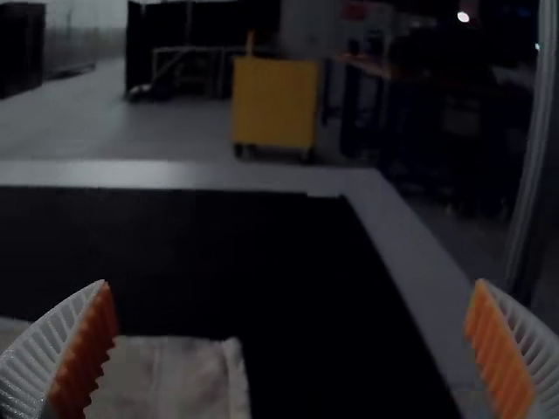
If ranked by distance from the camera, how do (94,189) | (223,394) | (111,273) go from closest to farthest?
(223,394)
(111,273)
(94,189)

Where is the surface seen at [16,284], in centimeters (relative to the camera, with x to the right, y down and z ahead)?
(-35.5, 8.4, 53.3)

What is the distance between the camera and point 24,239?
663 mm

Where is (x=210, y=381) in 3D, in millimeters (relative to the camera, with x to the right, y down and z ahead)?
(-69, 148, 418)

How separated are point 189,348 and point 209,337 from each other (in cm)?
3.2

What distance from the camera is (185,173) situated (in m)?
1.050

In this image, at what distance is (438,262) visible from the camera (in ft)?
2.297

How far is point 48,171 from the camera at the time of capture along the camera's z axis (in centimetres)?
102.2

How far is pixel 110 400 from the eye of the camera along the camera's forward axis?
0.373 meters

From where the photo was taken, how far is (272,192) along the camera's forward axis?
0.956m

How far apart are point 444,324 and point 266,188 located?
0.533m

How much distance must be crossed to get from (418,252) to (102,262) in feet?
1.557

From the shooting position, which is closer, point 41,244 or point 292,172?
point 41,244

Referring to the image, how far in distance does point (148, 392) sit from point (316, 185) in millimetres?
702

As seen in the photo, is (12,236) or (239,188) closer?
(12,236)

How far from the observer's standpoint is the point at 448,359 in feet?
1.550

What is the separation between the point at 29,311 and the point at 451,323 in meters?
0.507

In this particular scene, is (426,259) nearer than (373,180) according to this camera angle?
Yes

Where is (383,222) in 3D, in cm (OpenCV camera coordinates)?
(17.4, 0.4, 84.8)

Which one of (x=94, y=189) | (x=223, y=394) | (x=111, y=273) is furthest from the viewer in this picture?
(x=94, y=189)

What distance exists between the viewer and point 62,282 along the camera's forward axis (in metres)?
0.558

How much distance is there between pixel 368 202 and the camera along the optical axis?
94.3 cm

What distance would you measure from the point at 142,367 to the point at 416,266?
1.391ft
